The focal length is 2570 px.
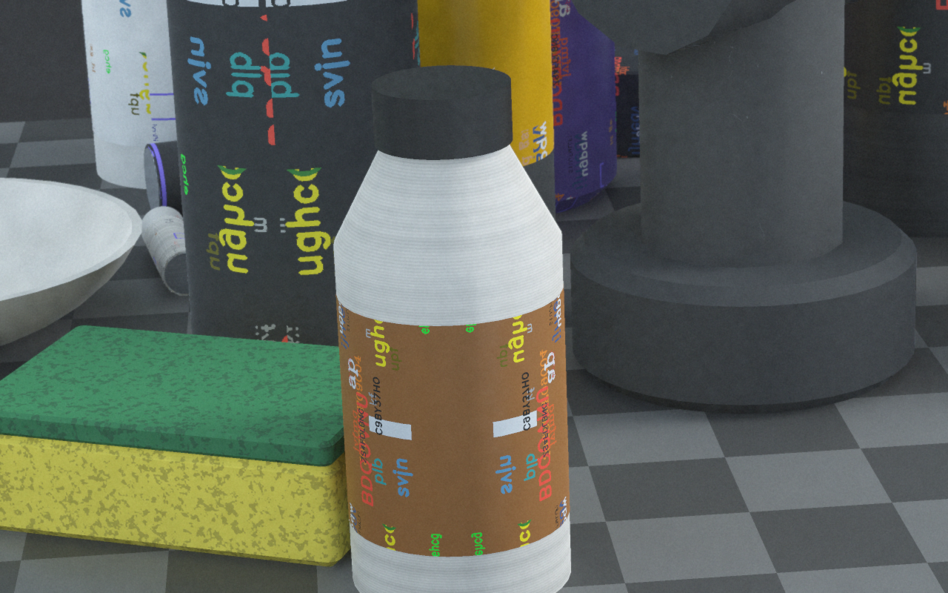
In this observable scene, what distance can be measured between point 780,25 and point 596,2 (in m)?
0.048

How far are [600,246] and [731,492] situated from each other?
100 mm

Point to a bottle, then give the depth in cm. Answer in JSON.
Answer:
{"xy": [452, 349], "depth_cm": 54.4}

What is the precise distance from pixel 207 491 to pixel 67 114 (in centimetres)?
76.5

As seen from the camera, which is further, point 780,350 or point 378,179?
point 780,350

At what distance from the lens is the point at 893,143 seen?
802mm

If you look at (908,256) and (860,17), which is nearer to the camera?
(908,256)

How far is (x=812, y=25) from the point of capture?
26.05 inches

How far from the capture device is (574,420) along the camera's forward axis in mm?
673

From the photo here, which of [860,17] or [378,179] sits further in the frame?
[860,17]

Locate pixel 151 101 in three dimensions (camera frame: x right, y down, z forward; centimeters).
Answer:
(-11.1, -6.7, 88.2)

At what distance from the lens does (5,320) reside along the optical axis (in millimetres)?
709

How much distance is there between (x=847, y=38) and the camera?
2.633 feet

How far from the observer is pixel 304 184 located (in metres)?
0.663

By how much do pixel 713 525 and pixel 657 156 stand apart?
0.117 m

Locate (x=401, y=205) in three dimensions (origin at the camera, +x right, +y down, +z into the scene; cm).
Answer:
(-1.5, -1.9, 54.3)

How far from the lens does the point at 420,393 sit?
54.8 cm

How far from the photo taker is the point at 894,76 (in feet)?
2.610
